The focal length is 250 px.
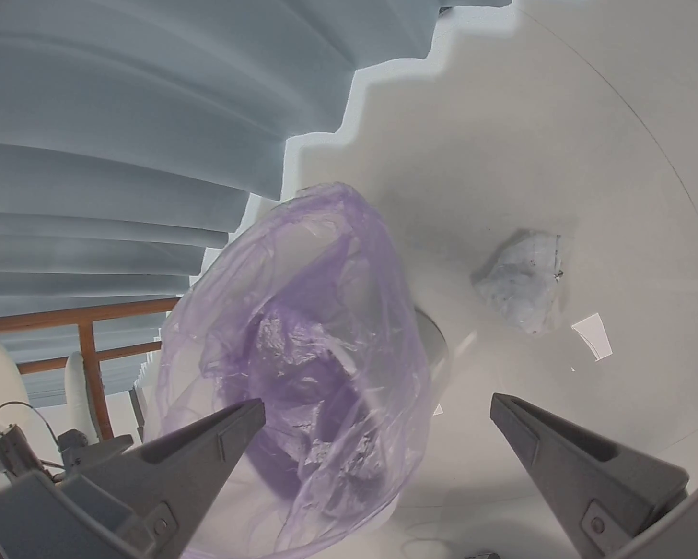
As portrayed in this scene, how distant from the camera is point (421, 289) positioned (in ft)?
1.223

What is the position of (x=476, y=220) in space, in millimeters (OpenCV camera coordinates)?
(180, -85, 321)

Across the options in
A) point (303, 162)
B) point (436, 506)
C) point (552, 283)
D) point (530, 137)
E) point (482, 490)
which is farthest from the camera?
point (303, 162)

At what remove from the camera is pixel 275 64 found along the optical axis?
0.294 meters

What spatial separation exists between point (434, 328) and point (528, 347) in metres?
0.138

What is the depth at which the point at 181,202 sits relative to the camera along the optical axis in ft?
1.598

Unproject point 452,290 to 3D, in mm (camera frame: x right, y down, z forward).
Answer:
(150, 15, 343)

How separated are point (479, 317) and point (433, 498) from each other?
0.355 m

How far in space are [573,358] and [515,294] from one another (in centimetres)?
13.8

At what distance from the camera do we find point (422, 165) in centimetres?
36.8

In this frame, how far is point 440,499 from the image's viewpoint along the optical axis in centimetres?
34.0

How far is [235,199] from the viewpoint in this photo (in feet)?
1.907

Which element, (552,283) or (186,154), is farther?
(186,154)

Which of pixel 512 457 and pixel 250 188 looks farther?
pixel 250 188

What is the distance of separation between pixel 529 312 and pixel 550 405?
16.3 centimetres

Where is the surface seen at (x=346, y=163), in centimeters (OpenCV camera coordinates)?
(-0.8, -22.4, 46.0)

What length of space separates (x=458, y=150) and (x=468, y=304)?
0.236 m

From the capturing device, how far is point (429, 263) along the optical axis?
0.365m

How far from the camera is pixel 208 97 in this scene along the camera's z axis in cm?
36.0

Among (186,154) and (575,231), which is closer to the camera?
(575,231)

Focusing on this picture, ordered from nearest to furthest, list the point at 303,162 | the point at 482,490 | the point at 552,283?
the point at 552,283
the point at 482,490
the point at 303,162

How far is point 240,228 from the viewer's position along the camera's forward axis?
0.640 metres

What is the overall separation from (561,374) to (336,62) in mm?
628
